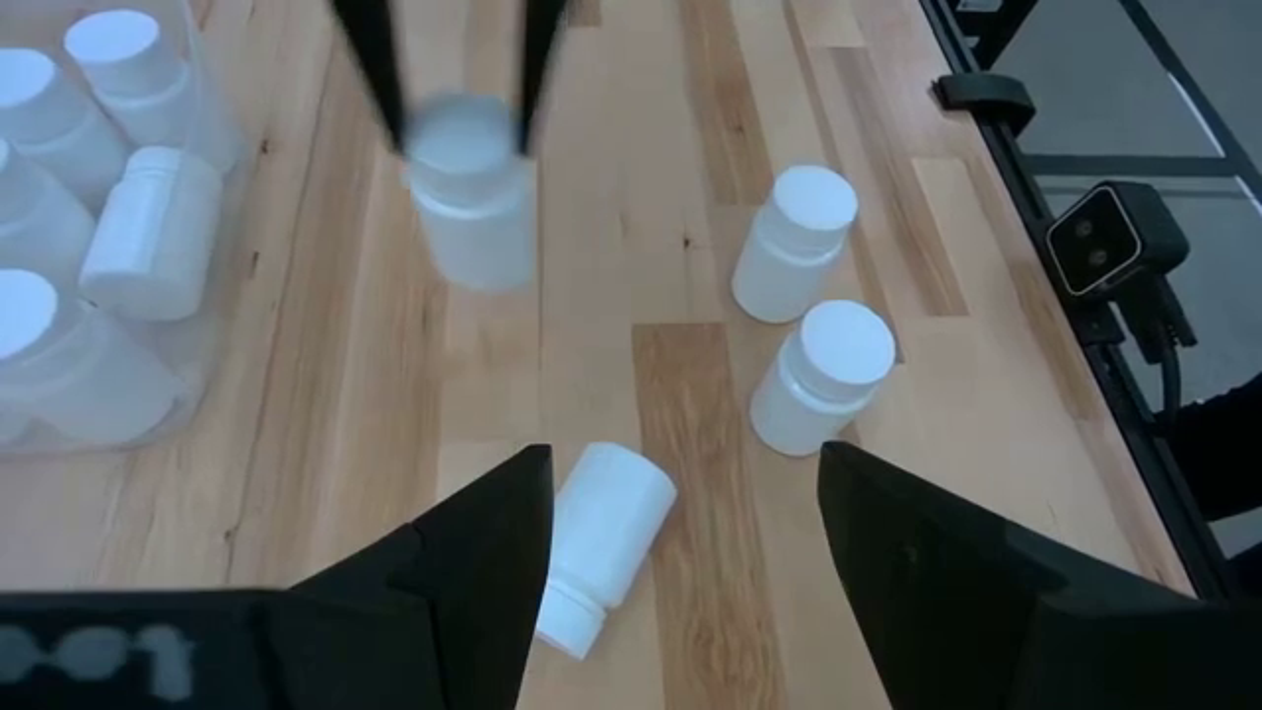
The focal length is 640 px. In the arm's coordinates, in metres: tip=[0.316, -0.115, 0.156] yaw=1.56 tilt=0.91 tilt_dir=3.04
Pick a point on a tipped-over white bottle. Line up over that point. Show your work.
Tipped-over white bottle: pixel (616, 499)
Where the gripper would land: (616, 631)
Error right in the image ≈ -0.004 m
Error up in the image ≈ 0.037 m
Image right, in the arm's axes = (cos(yaw), sin(yaw)) = (cos(1.56), sin(1.56)) = (0.011, 1.000)
Image up, in the arm's axes = (-sin(yaw), cos(yaw)) = (-1.000, 0.011)
Move = error right × image right + error up × image up = -0.004 × (0.011, 1.000) + 0.037 × (-1.000, 0.011) = (-0.037, -0.004) m
Goal = tip + move = (0.316, -0.115) + (-0.037, -0.004) = (0.279, -0.119) m
Distance to move = √((-0.037)² + (-0.004)²) = 0.037 m
Lined up before moving (within 0.02 m)? 0.037 ≥ 0.02, so no
